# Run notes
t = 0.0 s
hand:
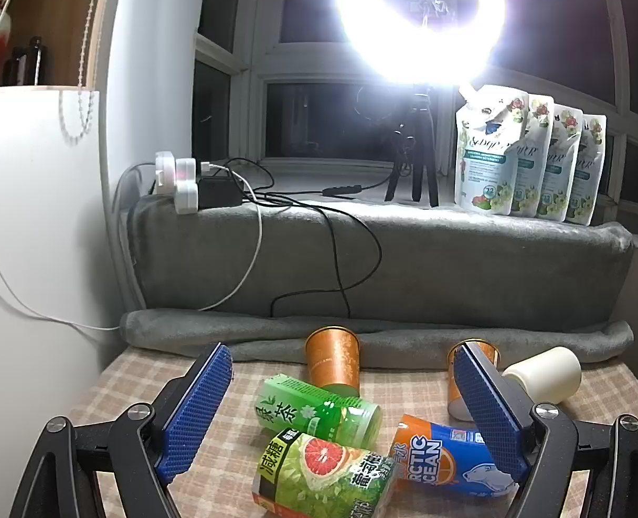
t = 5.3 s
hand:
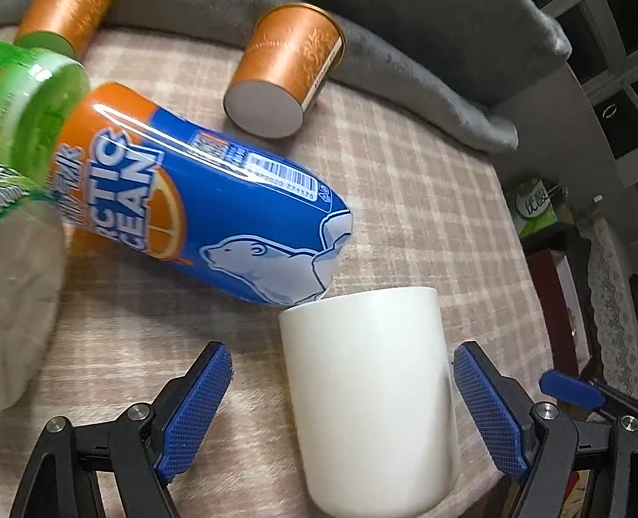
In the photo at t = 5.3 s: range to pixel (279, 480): 0.13 m.
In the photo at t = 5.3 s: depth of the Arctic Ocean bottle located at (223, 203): 0.11 m.
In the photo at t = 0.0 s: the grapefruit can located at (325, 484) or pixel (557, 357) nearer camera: The grapefruit can located at (325, 484).
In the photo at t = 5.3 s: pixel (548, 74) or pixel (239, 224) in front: Pixel (239, 224).
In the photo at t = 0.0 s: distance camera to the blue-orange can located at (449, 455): 0.22 m.
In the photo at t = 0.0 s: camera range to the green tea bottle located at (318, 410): 0.28 m.
